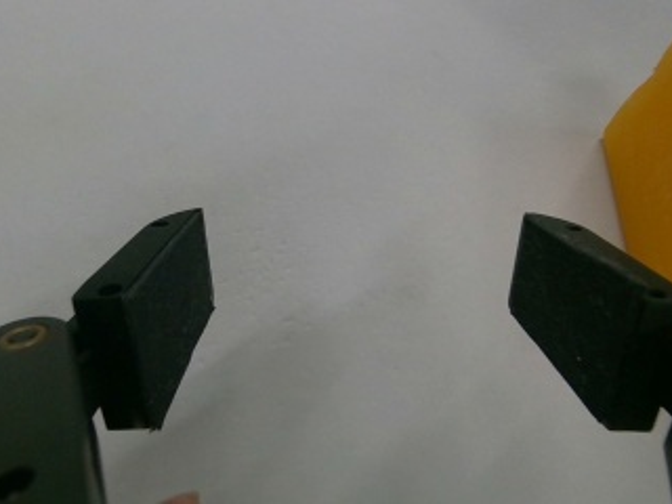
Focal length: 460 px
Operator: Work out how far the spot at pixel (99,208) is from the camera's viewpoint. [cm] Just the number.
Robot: 15.1
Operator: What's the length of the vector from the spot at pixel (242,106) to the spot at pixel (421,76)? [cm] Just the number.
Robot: 8.2
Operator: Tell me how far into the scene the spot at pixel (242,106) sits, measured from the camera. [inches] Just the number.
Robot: 7.2
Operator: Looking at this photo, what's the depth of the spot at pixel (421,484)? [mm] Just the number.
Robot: 120
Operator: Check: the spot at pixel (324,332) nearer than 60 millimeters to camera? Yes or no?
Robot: no
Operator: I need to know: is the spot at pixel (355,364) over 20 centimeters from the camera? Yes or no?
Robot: no
